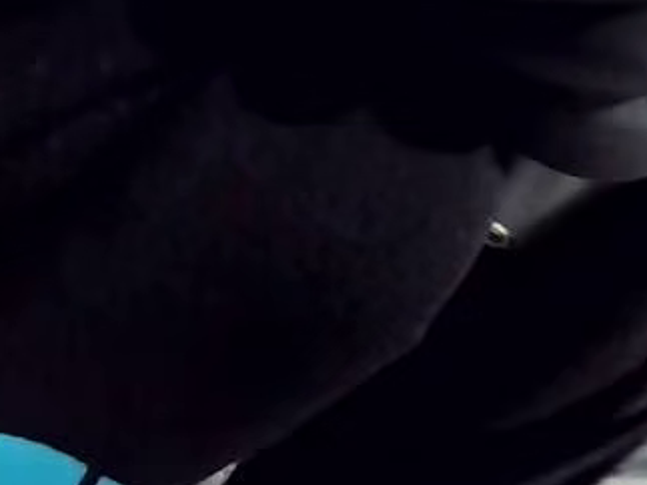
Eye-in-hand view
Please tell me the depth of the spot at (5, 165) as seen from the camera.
8.3 cm
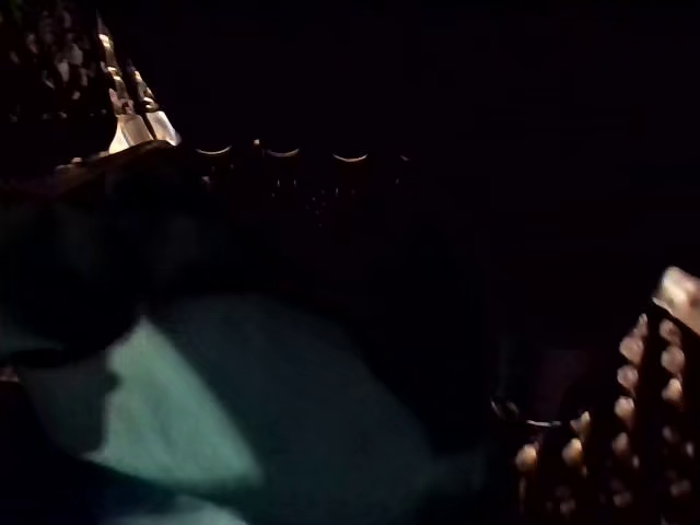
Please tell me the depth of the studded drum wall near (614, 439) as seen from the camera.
5.4 cm
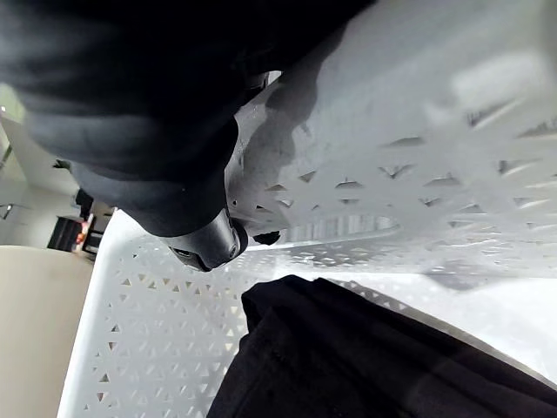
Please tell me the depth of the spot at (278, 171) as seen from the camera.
7.4 cm
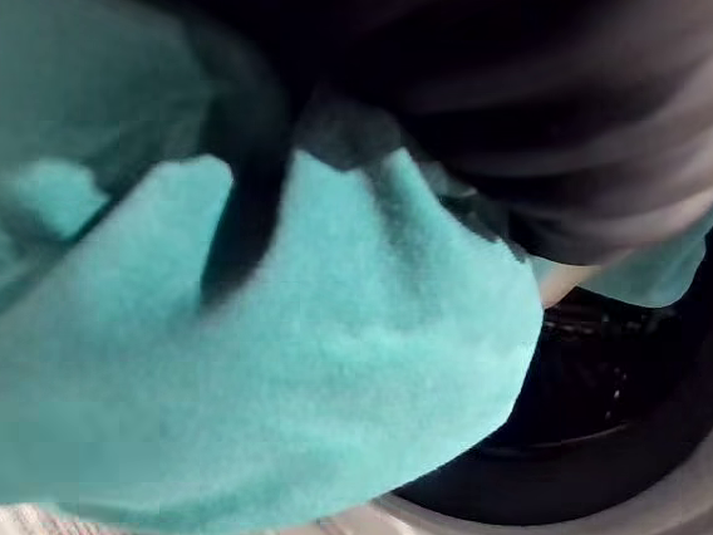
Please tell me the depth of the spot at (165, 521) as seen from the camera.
8.1 cm
